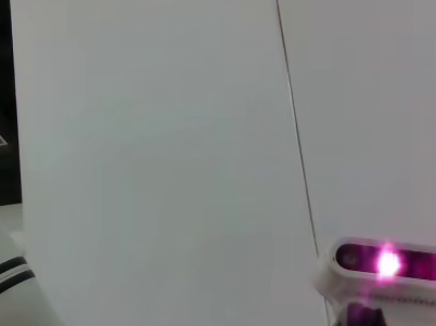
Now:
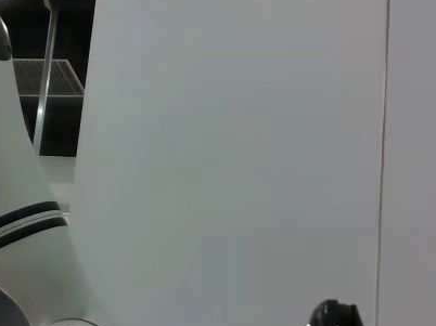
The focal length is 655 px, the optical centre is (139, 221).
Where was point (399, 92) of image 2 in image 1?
[304, 99]
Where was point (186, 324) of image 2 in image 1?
out of view
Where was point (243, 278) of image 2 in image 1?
[199, 291]
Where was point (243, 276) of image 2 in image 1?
[199, 289]
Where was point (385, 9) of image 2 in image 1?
[277, 27]
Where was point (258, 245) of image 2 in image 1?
[207, 258]
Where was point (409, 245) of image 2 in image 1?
[339, 233]
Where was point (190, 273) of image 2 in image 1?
[150, 296]
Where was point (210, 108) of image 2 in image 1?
[140, 141]
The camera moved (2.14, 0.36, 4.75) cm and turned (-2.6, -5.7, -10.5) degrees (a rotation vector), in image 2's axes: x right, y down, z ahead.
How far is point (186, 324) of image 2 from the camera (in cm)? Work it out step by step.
In image 1: out of view, so can't triangulate
Estimated depth: about 77.9 cm
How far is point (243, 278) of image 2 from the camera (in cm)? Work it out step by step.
In image 1: (199, 291)
Lens distortion: small
Without the rotation = (199, 291) rotated by (2.6, 5.7, 10.5) degrees = (254, 278)
Shift in x = 254 - 243 = 11 px
Pixels from centre = 254 - 139 = 115 px
Depth = (focal length * move right - pixels from centre * move ahead) / shift = (655 * 2.14 - 115 * 4.75) / 11 = (1401.7 - 546.25) / 11 = 855.45 / 11 = 77.8 cm
